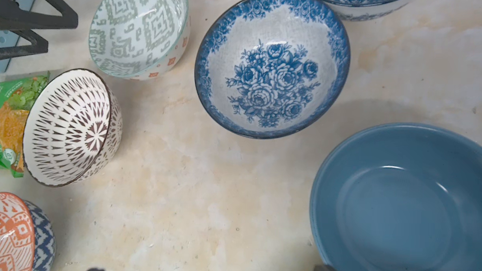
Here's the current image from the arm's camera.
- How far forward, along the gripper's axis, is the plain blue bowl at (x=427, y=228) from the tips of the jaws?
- 7.1 cm
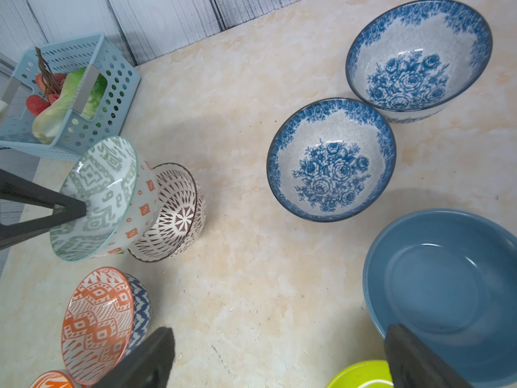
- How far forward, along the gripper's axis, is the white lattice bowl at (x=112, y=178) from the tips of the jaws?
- 16.2 cm
